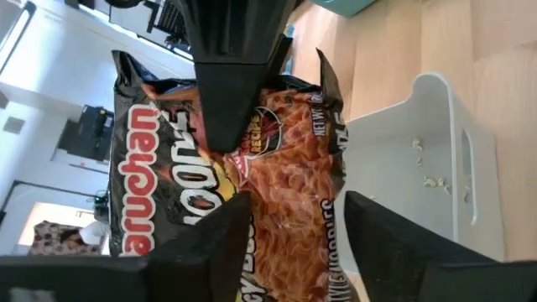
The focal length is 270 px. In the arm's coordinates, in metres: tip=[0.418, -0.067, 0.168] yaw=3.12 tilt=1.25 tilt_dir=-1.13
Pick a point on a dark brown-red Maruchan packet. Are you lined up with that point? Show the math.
Dark brown-red Maruchan packet: pixel (174, 179)
Where the gripper would land if lowered straight down: (295, 201)
Gap right in the image ≈ -0.024 m
Gap up in the image ≈ 0.006 m
Image right, in the arm's axes = (cos(yaw), sin(yaw)) = (cos(3.12), sin(3.12)) = (-1.000, 0.022)
Image up, in the arm's axes = (-sin(yaw), cos(yaw)) = (-0.022, -1.000)
Move = gap right * image right + gap up * image up = -0.024 * (-1.000, 0.022) + 0.006 * (-0.022, -1.000) = (0.024, -0.007) m
Target = tip + move = (0.418, -0.067) + (0.024, -0.007) = (0.442, -0.074) m
Distance to move = sqrt(0.024^2 + (-0.007)^2) = 0.025 m
Lined up (within 0.02 m)? 0.025 >= 0.02, so no
